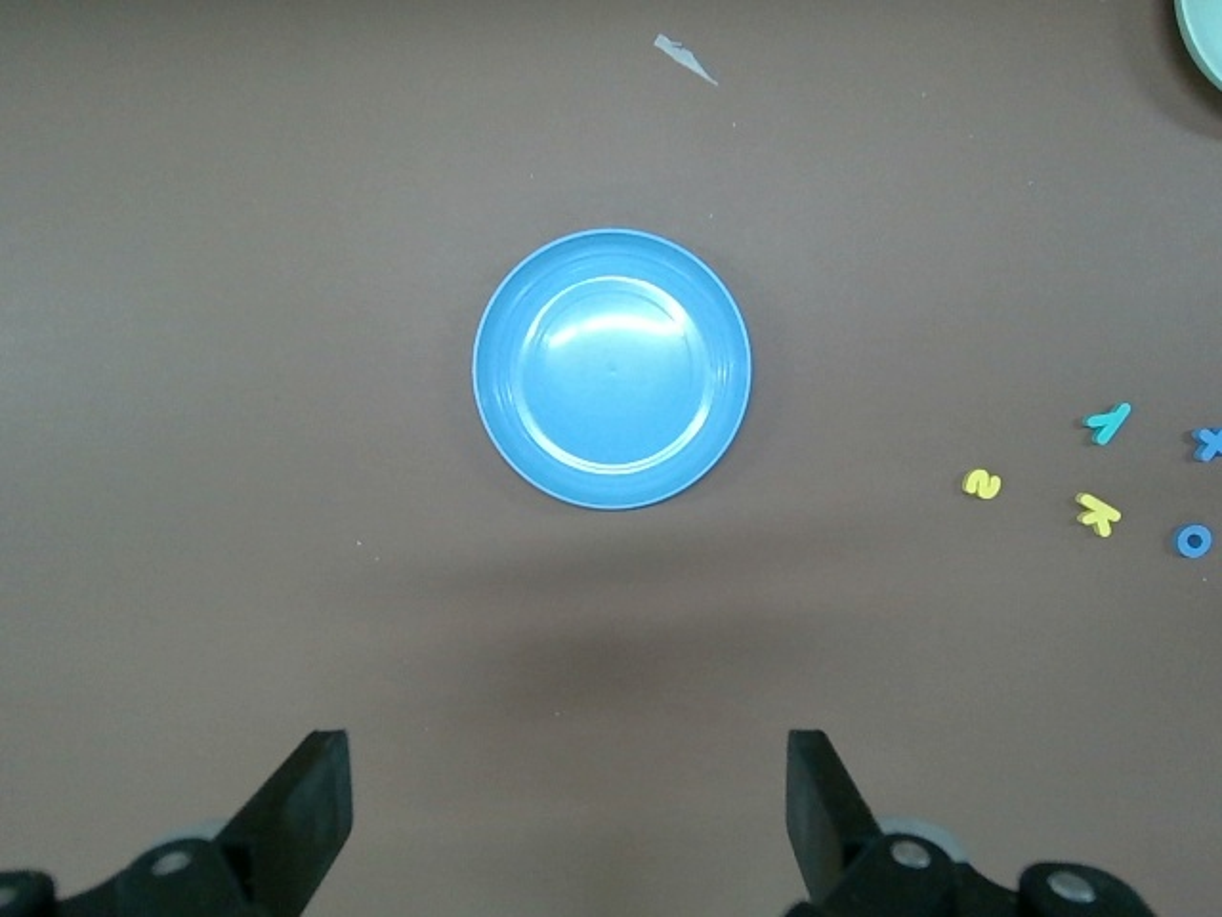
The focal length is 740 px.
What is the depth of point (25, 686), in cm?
58.2
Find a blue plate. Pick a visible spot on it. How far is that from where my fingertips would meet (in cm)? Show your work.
Where the fingertips would meet: at (570, 746), depth ≈ 16.4 cm
Blue plate: at (611, 371), depth ≈ 54.1 cm
Forward = object depth - fingertip depth = 54.1 - 16.4 = 37.7 cm
Right of the fingertips ≈ 0.7 cm
Down from the fingertips ≈ -13.2 cm
Distance = √(forward² + right² + down²) = √(37.7² + 0.7² + (-13.2)²) = 40.0 cm
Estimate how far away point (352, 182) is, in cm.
53.7
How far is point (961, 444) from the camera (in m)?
0.549
